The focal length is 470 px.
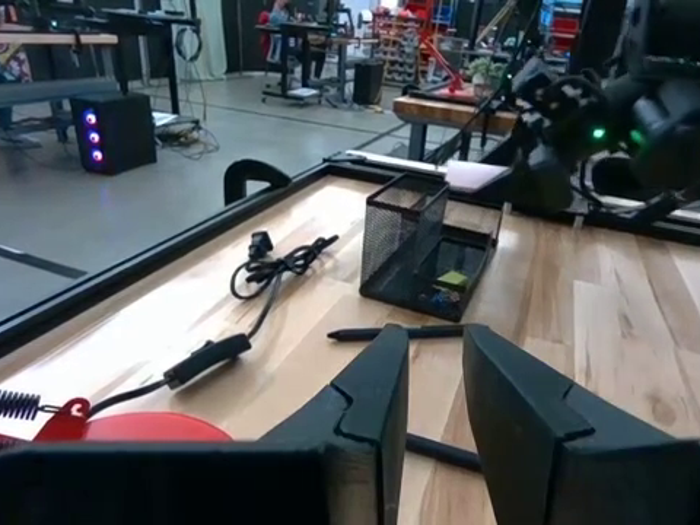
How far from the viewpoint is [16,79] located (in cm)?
313.7

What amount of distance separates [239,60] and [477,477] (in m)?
5.198

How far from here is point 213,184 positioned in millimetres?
3125

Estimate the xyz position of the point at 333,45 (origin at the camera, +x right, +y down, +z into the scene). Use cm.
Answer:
(-15.3, -211.7, 466.6)

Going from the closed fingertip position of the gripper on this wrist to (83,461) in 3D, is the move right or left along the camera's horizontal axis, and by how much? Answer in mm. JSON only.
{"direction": "left", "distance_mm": 41}

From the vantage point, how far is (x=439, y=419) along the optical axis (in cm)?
31.4

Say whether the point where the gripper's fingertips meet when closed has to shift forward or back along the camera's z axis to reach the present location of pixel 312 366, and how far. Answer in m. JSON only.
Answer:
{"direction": "forward", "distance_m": 0.257}

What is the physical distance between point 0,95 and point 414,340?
3.400m

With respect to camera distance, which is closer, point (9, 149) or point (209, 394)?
point (209, 394)

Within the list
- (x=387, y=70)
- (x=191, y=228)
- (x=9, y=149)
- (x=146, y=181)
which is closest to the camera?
(x=191, y=228)

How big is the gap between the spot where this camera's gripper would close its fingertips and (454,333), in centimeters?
30.5

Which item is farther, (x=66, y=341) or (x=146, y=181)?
(x=146, y=181)

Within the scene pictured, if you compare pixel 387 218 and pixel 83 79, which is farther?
pixel 83 79

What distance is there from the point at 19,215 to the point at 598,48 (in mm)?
2830

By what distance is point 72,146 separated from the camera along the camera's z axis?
12.344ft

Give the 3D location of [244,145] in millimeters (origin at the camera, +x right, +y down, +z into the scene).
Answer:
(-757, -852, 3536)

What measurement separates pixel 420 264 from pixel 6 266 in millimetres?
2193

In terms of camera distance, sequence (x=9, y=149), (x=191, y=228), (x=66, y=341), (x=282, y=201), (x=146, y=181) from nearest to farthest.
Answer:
(x=66, y=341) < (x=191, y=228) < (x=282, y=201) < (x=146, y=181) < (x=9, y=149)

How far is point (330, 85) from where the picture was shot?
4.898 meters

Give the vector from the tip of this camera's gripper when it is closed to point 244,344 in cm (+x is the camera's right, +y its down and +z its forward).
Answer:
(-9.9, 4.1, 25.1)

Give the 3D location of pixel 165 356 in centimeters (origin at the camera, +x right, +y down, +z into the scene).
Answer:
(-13.8, 7.1, 37.1)

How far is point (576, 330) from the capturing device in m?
0.413

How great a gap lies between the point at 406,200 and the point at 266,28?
464.6 centimetres

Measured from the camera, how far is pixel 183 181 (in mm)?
3132

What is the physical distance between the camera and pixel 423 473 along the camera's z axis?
275 mm

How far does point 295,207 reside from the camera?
66.7 centimetres

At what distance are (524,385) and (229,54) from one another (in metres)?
5.314
